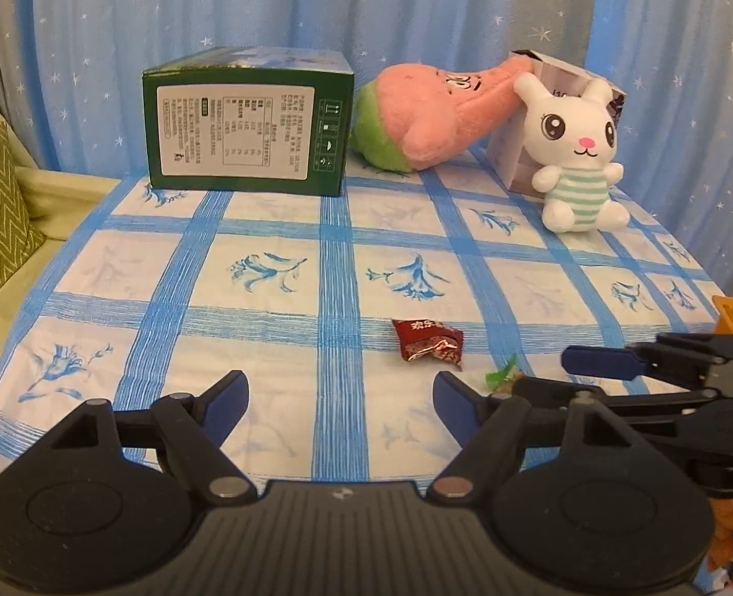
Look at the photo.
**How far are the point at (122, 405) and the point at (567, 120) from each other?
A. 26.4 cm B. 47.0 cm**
B

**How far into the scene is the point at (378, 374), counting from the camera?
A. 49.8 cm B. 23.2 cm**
B

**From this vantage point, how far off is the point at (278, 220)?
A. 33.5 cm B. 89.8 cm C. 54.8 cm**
A

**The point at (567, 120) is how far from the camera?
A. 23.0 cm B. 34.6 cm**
B

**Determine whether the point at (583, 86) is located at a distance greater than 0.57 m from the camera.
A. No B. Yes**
A

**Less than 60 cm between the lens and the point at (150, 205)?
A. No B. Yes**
B

